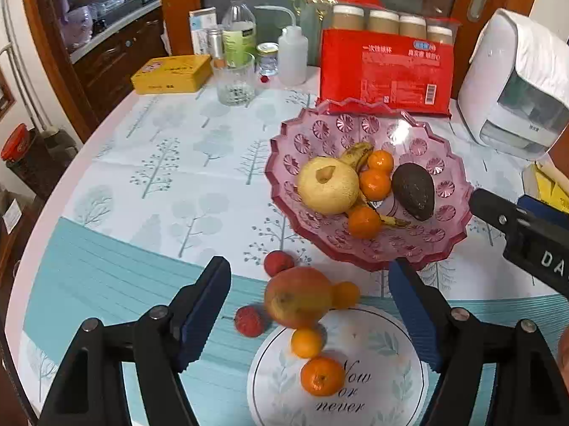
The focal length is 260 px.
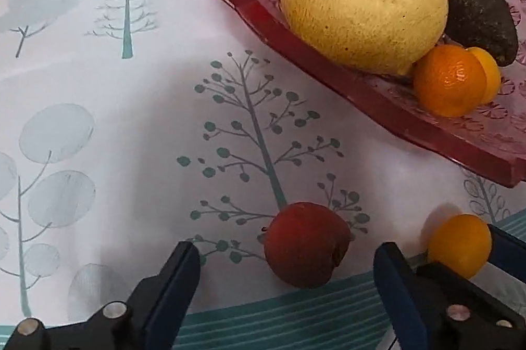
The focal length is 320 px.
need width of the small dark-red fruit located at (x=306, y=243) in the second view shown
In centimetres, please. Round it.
Approximately 3 cm
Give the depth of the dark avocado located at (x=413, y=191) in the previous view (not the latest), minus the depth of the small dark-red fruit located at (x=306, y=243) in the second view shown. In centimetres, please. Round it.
20 cm
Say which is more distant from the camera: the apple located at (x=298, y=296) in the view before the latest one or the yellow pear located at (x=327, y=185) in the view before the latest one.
The yellow pear
